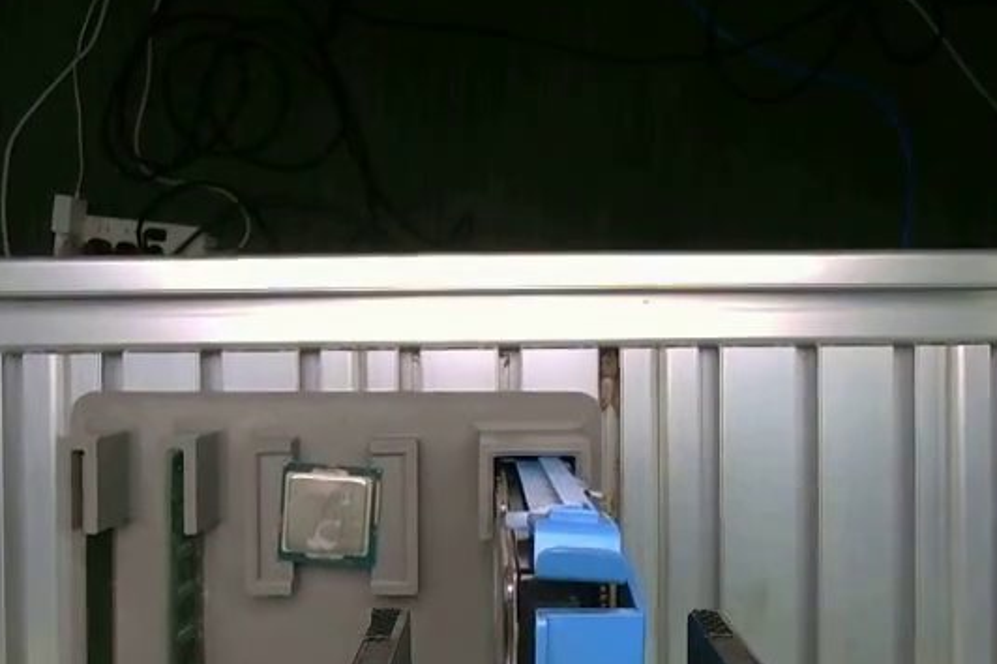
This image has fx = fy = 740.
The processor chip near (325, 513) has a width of 3 cm.
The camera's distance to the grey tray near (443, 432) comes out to 29 cm.
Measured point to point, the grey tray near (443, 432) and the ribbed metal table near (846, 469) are 16 cm apart.
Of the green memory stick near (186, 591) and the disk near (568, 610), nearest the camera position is the disk.
